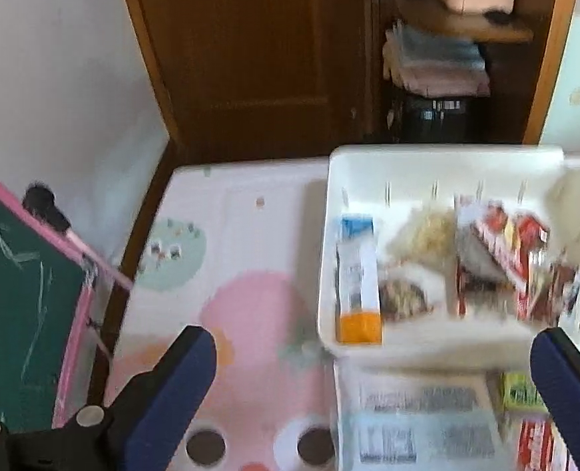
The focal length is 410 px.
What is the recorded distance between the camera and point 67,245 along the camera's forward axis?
0.65 metres

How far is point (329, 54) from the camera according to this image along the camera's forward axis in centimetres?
136.7

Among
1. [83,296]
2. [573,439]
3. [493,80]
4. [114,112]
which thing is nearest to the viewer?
[573,439]

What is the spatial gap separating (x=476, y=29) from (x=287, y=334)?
0.77 m

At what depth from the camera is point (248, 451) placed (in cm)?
35.0

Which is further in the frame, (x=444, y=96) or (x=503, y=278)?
(x=444, y=96)

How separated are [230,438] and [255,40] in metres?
1.34

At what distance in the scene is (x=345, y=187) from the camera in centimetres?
49.1

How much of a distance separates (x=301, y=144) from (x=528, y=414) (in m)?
1.49

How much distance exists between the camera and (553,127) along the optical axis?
0.86 m

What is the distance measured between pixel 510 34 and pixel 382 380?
0.82 metres

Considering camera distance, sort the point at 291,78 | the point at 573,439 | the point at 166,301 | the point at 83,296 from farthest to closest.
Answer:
1. the point at 291,78
2. the point at 83,296
3. the point at 166,301
4. the point at 573,439

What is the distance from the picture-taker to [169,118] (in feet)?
5.45

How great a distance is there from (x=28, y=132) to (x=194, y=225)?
2.278ft

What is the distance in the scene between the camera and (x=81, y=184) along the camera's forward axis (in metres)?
1.13

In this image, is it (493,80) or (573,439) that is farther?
(493,80)

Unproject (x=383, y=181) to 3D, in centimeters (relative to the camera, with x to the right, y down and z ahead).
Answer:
(11.2, -6.5, 48.5)

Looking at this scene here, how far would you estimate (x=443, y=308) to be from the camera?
407 millimetres

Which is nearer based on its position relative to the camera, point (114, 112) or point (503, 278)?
point (503, 278)

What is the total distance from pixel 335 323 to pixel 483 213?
0.19 metres

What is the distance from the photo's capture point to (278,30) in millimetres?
1315

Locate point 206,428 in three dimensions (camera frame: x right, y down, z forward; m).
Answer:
(-0.090, 0.189, 0.371)

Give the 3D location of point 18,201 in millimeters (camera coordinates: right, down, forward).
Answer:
(-463, -50, 577)
